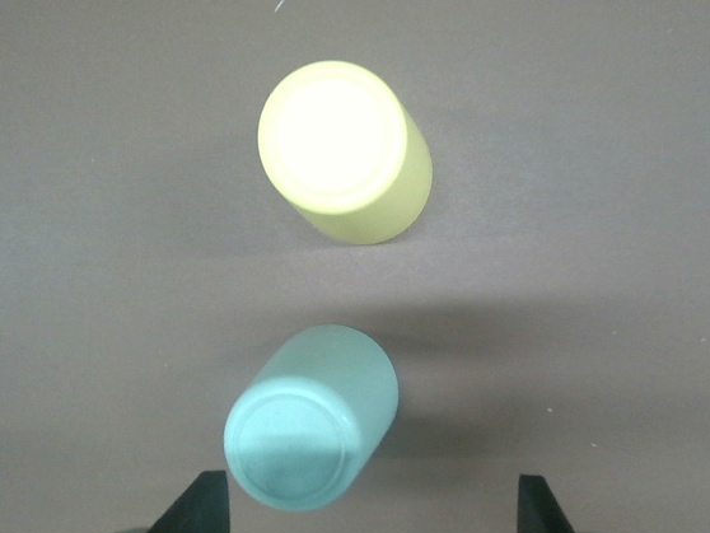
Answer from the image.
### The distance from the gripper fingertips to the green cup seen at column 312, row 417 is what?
about 0.042 m

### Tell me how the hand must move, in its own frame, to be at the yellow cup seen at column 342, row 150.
left 0.014 m, up 0.115 m and forward 0.032 m

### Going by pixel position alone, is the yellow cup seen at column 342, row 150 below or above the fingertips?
above

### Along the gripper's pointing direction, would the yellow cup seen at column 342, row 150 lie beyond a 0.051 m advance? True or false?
false

